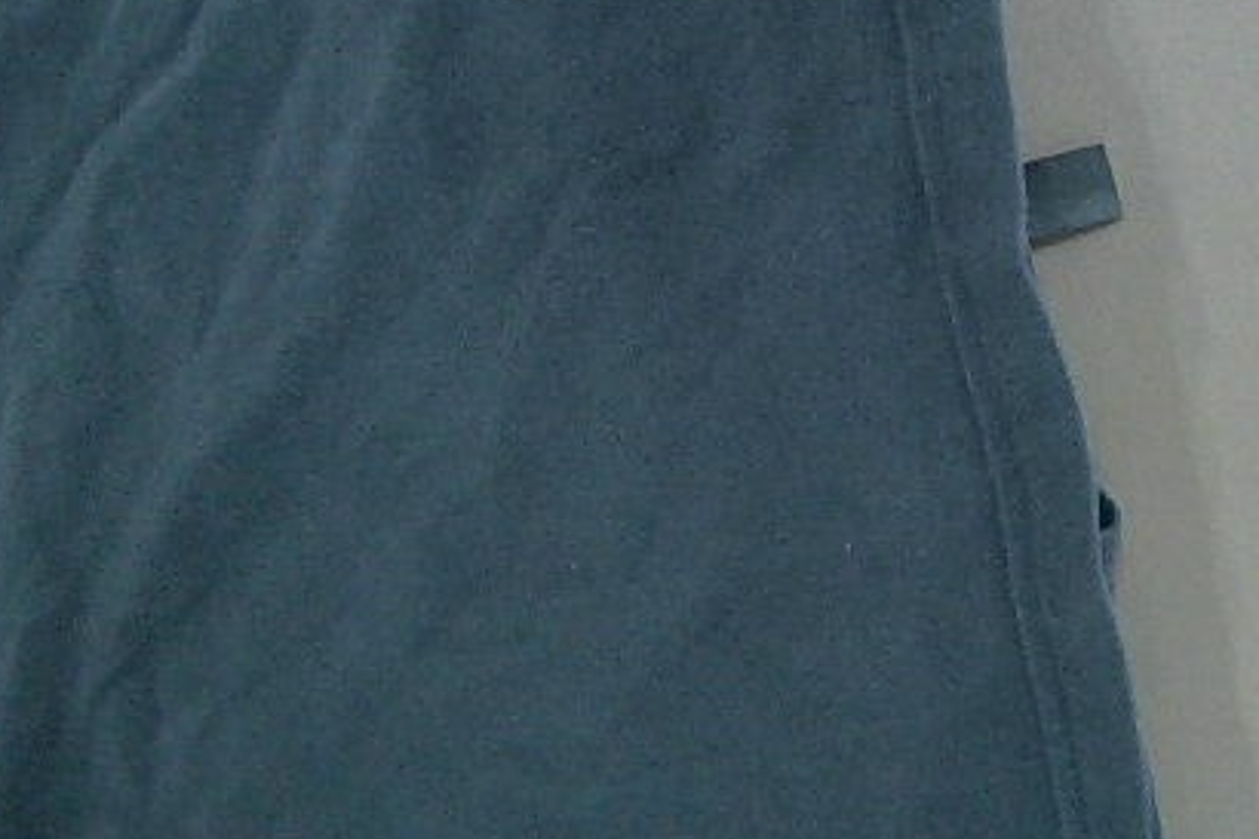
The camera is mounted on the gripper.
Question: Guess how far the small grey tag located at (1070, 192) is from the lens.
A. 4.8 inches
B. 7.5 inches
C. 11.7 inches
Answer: C

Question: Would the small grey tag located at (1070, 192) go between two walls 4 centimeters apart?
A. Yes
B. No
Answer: A

